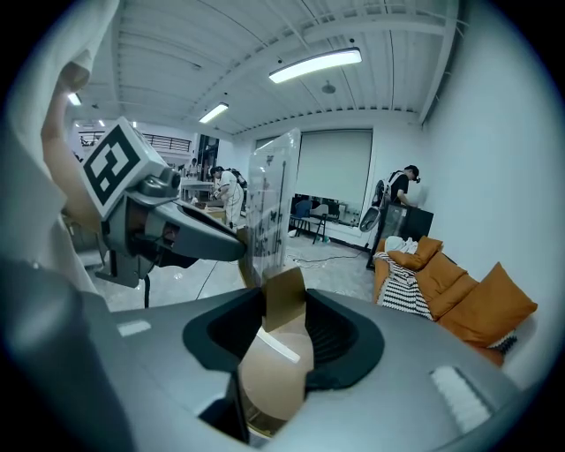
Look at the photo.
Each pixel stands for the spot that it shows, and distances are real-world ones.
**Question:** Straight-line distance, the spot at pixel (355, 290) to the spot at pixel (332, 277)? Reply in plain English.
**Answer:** Measured in 3D, the distance from the spot at pixel (355, 290) to the spot at pixel (332, 277) is 0.31 metres.

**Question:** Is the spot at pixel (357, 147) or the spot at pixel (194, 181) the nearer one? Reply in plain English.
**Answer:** Of the spot at pixel (357, 147) and the spot at pixel (194, 181), the lower depth value goes to the spot at pixel (357, 147).

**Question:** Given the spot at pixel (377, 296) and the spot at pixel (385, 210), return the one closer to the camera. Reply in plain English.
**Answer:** Out of the spot at pixel (377, 296) and the spot at pixel (385, 210), closest to the camera is the spot at pixel (377, 296).

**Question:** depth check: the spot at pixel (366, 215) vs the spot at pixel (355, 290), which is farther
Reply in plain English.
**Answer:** Of the two, the spot at pixel (366, 215) and the spot at pixel (355, 290), the farther is the spot at pixel (366, 215).

